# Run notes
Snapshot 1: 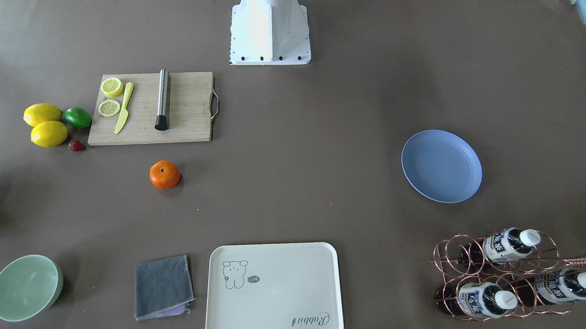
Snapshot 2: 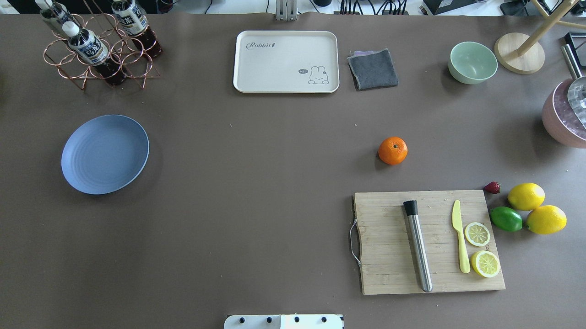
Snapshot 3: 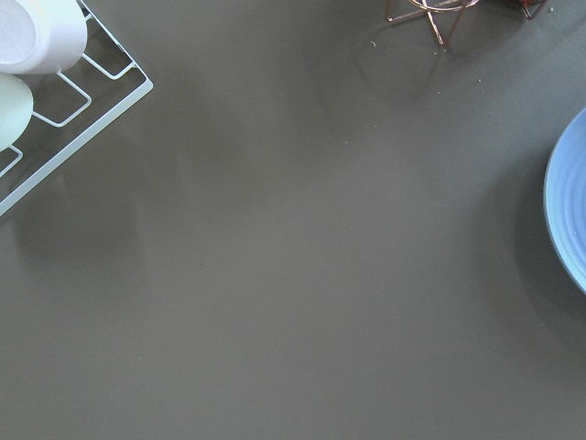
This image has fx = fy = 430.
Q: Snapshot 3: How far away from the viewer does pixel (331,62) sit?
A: Approximately 42.1 cm
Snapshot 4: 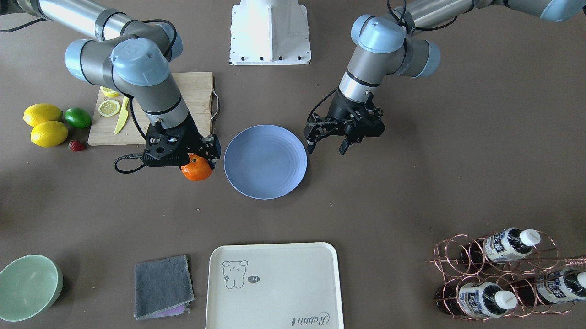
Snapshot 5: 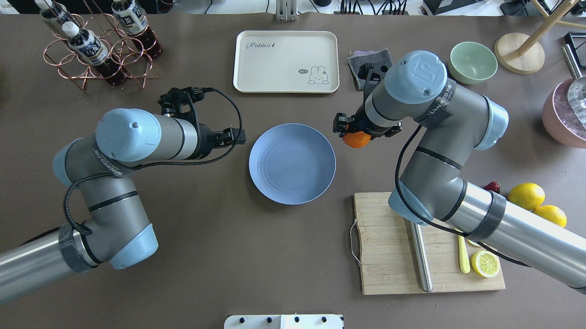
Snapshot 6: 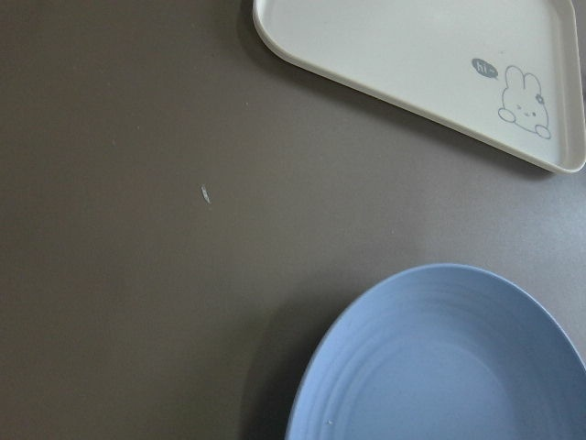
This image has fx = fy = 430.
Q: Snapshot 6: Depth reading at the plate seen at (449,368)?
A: Approximately 26.8 cm
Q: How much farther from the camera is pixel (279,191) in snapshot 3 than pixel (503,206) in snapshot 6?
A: 7.0 cm
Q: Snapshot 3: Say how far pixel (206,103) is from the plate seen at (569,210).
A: Approximately 34.9 cm
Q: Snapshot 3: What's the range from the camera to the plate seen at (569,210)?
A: Approximately 37.0 cm
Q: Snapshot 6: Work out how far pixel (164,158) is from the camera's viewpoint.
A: Approximately 24.1 cm
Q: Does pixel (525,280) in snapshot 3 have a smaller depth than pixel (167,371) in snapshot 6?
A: Nope
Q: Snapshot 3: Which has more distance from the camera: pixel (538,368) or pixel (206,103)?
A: Pixel (206,103)
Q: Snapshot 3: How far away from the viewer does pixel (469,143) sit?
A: Approximately 39.6 cm
